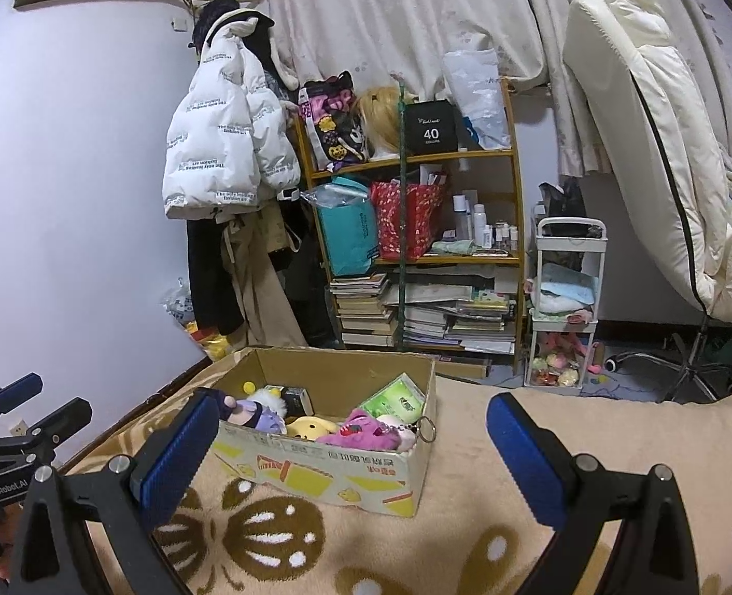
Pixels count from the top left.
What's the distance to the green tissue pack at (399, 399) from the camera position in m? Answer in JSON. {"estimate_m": 0.343}
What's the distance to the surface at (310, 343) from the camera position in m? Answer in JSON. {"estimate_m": 1.330}
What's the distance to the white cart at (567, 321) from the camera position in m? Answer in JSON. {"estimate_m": 0.741}
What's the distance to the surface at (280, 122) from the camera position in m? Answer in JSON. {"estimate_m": 0.904}
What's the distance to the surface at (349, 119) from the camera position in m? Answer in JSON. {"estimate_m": 0.967}
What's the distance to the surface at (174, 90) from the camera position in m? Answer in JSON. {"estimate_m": 1.046}
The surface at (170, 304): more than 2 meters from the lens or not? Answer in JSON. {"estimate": false}
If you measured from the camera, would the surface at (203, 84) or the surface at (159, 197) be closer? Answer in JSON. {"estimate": "surface at (203, 84)"}
